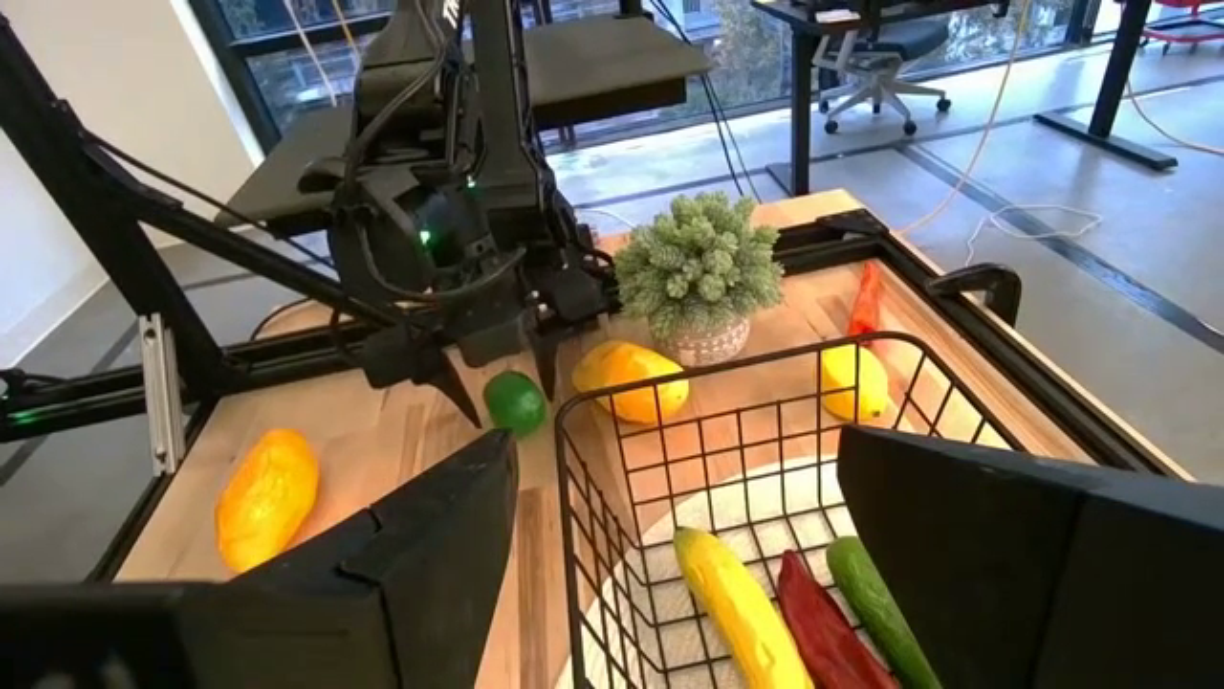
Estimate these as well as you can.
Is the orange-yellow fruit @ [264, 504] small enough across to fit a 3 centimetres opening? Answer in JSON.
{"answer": false}
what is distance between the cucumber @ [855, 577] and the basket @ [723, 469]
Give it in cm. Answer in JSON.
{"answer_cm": 13.0}
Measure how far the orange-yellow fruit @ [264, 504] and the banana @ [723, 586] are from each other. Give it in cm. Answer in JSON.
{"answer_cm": 33.5}
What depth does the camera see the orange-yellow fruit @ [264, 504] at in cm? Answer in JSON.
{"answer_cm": 44.7}
